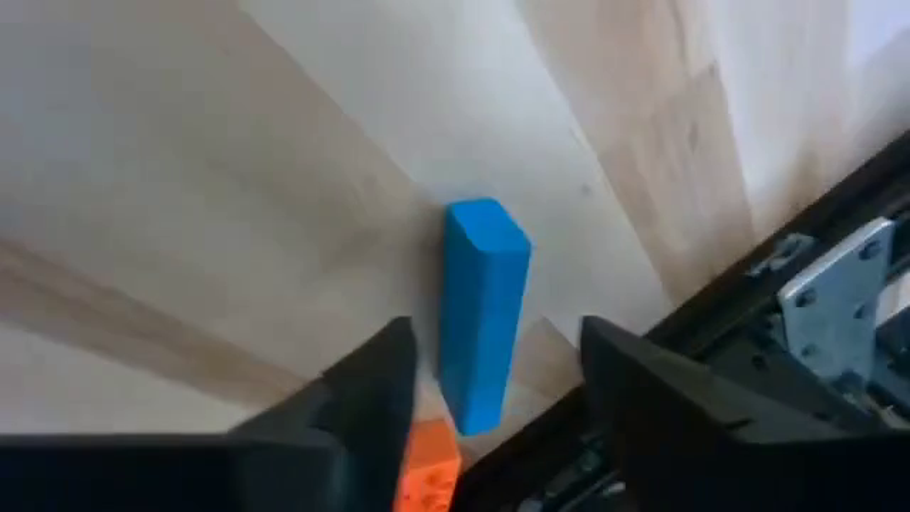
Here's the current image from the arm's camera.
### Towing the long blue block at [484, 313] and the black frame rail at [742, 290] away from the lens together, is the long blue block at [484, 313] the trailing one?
yes

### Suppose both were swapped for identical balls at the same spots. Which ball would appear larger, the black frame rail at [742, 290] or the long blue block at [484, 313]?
the long blue block

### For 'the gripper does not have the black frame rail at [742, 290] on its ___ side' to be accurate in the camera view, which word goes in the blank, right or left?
left

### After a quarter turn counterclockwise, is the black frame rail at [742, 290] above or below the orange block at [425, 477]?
above

